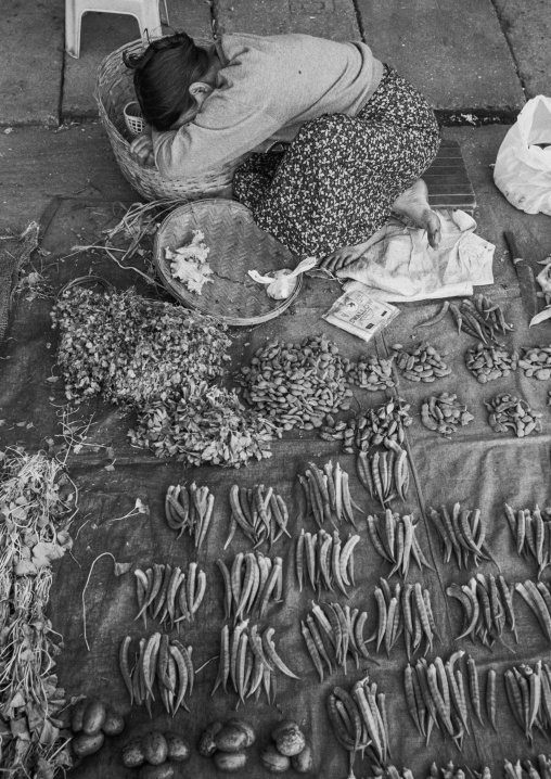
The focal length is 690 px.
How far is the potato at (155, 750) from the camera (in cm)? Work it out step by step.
Endpoints: (155, 731), (155, 765)
Physical size ≈ 13.4 cm
Size in pixels = 765 − 731 = 34 px
Depth = focal length × physical size / size in pixels = 690 × 13.4 / 34 = 271.9 cm
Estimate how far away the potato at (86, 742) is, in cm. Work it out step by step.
Endpoints: (71, 743), (103, 743)
Physical size ≈ 12.5 cm
Size in pixels = 103 − 71 = 32 px
Depth = focal length × physical size / size in pixels = 690 × 12.5 / 32 = 269.5 cm
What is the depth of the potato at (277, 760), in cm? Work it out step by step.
Endpoints: (263, 750), (287, 770)
Physical size ≈ 12.6 cm
Size in pixels = √((287 − 263)² + (770 − 750)²) = 31 px
Depth = focal length × physical size / size in pixels = 690 × 12.6 / 31 = 280.5 cm
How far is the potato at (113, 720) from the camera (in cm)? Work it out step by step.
Endpoints: (112, 708), (112, 737)
Physical size ≈ 11.6 cm
Size in pixels = 737 − 708 = 29 px
Depth = focal length × physical size / size in pixels = 690 × 11.6 / 29 = 276.0 cm
